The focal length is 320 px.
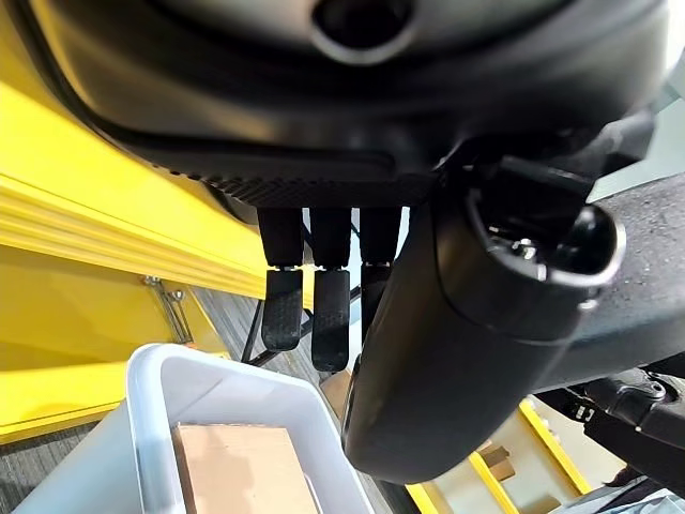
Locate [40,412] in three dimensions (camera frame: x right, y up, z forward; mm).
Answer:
(-531, -235, 540)

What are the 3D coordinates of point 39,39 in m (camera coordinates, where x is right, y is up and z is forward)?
(-0.300, 0.221, 0.296)

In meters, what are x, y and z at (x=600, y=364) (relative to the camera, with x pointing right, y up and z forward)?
(0.068, -0.026, 0.091)

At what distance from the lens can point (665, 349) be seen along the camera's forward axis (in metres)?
0.09

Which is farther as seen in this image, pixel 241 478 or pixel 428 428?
pixel 241 478

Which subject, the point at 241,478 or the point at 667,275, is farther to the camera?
the point at 241,478

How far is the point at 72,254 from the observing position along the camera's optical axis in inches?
10.05

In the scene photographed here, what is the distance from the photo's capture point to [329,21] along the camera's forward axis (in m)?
0.04

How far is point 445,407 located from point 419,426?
1.1cm

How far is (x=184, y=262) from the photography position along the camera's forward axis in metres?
0.34

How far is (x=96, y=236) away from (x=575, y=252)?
0.32 meters

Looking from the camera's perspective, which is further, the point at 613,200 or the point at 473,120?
the point at 613,200

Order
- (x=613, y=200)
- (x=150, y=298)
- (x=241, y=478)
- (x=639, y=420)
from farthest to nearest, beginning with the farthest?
(x=150, y=298)
(x=241, y=478)
(x=639, y=420)
(x=613, y=200)

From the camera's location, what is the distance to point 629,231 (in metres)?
0.10

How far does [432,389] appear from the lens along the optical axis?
68mm

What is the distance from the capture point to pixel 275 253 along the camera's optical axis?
13.9cm

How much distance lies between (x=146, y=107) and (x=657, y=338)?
0.13 m

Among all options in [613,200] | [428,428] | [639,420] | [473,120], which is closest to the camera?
[473,120]

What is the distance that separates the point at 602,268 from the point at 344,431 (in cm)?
8.2

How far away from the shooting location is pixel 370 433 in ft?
0.28

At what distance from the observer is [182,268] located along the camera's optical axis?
1.142ft

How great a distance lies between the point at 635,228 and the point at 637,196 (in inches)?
0.66

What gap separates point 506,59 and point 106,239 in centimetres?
32.1
